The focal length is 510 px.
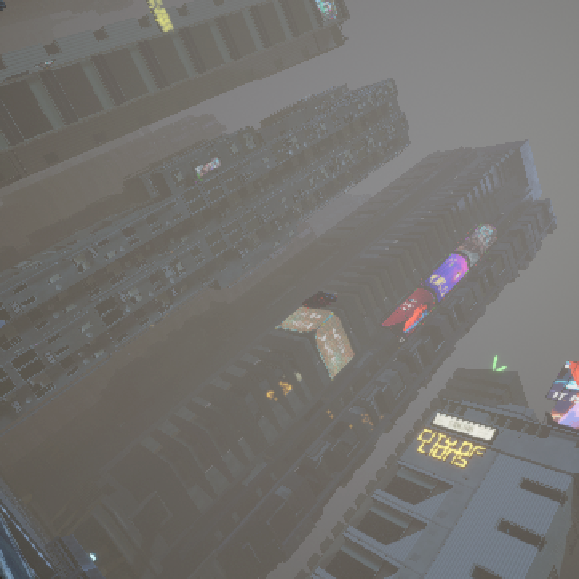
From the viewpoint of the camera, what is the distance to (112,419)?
71.4m

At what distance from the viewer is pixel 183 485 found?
65.8 meters

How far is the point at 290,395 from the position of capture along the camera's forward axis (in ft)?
245

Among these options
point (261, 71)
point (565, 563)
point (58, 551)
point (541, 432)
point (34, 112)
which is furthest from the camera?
point (261, 71)

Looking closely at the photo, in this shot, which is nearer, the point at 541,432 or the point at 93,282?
the point at 93,282

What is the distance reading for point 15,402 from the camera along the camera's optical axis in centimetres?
5305

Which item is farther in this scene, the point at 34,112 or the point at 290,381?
the point at 290,381

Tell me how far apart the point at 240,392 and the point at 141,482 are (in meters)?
16.3

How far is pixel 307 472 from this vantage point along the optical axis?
70.3 meters

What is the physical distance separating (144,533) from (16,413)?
20.6 m

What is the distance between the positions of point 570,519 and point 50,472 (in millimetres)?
61719

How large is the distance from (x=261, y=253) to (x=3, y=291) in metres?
31.2

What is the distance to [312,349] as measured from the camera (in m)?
77.6

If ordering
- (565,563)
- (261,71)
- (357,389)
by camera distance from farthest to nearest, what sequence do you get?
(357,389), (261,71), (565,563)

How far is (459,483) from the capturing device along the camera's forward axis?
64.3 meters

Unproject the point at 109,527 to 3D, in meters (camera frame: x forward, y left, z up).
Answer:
(58.32, 19.02, -25.13)

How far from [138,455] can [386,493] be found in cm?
3211

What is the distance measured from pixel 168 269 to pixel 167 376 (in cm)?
2119

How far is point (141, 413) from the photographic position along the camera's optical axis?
7094 cm

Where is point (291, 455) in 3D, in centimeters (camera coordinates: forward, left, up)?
(7189, -57, -2226)

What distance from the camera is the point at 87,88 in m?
56.2

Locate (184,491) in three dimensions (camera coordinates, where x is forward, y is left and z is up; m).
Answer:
(65.20, 12.46, -24.25)

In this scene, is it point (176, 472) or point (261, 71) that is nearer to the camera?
point (176, 472)
